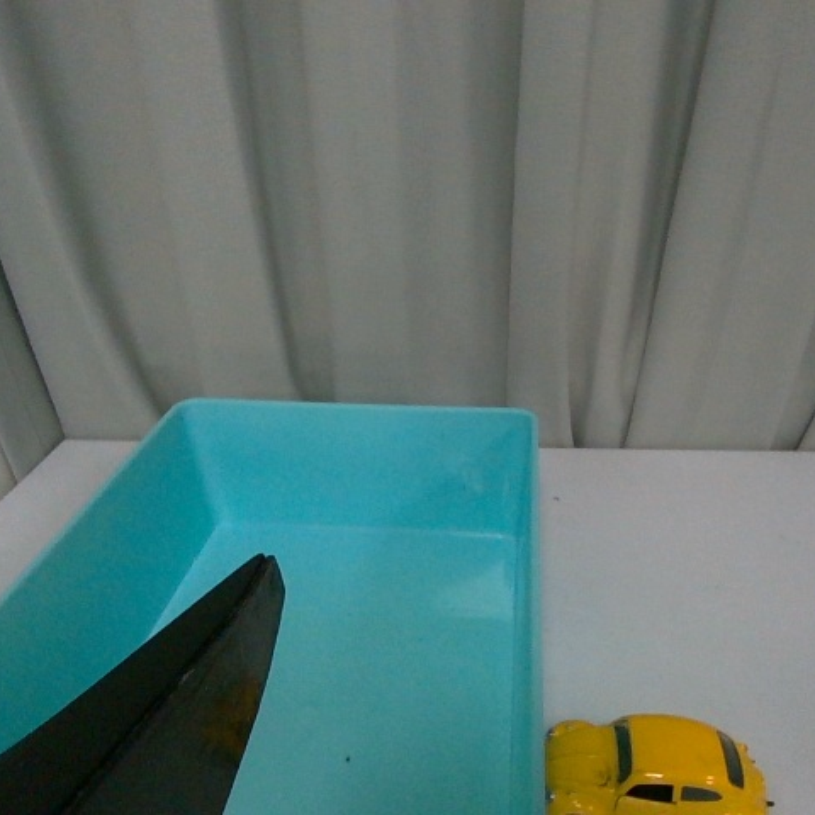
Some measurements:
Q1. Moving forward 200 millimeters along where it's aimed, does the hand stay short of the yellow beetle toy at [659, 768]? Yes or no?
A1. No

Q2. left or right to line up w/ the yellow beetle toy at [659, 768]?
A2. Right

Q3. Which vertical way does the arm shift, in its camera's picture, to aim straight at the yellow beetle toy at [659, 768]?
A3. Down

